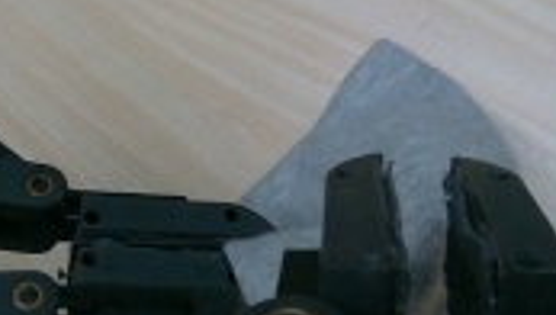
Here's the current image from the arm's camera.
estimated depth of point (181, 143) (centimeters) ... 22.5
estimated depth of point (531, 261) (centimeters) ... 7.1
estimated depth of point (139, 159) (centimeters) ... 22.8
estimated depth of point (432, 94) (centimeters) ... 19.0
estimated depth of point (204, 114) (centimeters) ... 22.7
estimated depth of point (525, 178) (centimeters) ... 17.8
